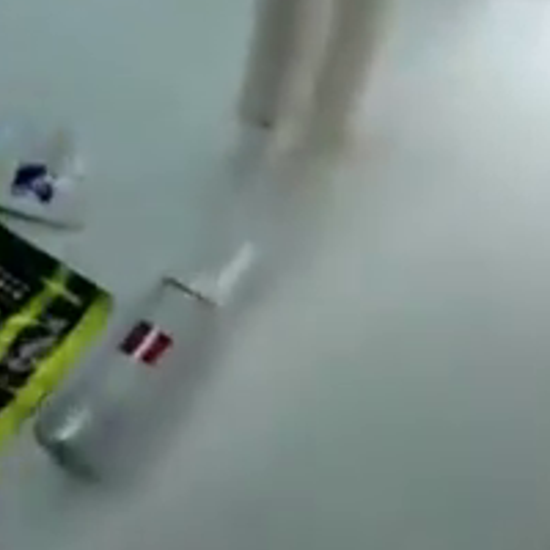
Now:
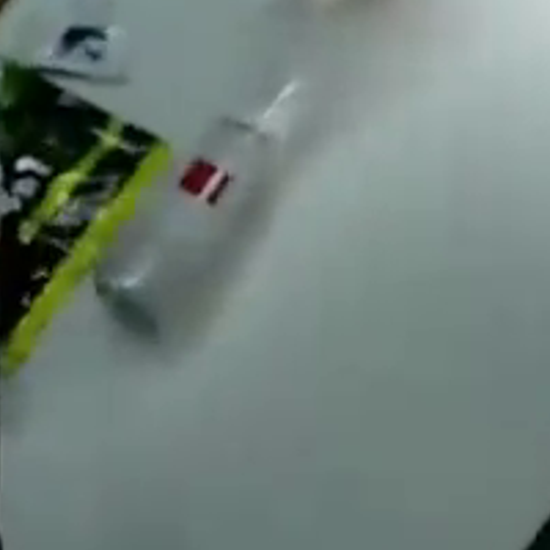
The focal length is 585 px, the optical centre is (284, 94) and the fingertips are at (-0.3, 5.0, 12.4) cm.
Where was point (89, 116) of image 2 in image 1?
[37, 262]
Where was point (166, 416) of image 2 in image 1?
out of view
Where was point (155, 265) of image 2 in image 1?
[93, 419]
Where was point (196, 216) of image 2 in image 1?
[134, 376]
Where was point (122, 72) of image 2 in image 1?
[72, 218]
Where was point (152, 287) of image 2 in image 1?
[91, 439]
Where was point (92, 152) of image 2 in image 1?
[38, 298]
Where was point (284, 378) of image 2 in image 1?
[220, 529]
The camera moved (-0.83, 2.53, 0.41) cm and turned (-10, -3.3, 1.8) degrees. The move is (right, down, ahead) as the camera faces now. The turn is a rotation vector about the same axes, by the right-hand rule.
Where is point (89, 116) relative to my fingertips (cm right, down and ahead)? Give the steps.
Match in image 1: (37, 262)
Lens distortion: too large to triangulate
Depth by eye ≈ 24.5 cm
Right of the camera ≈ -8.5 cm
Down from the camera ≈ 1.0 cm
Offset = (right, down, depth) − fingertips = (-8.5, 1.0, 24.5) − (-0.3, 5.0, 12.4) = (-8.2, -4.0, 12.1) cm
Is that point where the fingertips would close? no
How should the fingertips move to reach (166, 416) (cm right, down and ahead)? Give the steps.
Match in image 1: out of view, so can't triangulate
Depth by eye ≈ 16.7 cm
Right of the camera ≈ -3.9 cm
Down from the camera ≈ 10.5 cm
Offset = (right, down, depth) − fingertips = (-3.9, 10.5, 16.7) − (-0.3, 5.0, 12.4) = (-3.6, 5.5, 4.3) cm
Is that point where the fingertips would close? no
